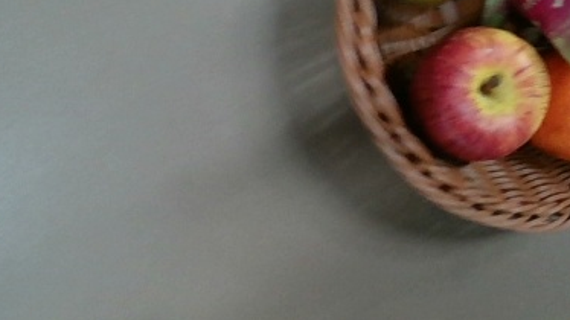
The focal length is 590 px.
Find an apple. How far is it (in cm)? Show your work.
Position in the image: (482, 86)
Opposite edges: (424, 131), (538, 55)
Apparent span = √((538 - 424)² + (131 - 55)²) = 137 px
Physical span ≈ 7.0 cm
Depth = focal length · physical span / apparent span = 590 · 7.0 / 137 = 30.1 cm
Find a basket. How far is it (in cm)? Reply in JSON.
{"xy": [529, 191], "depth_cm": 32.7}
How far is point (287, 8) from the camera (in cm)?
34.8
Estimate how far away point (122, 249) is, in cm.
33.9
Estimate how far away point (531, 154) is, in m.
0.354
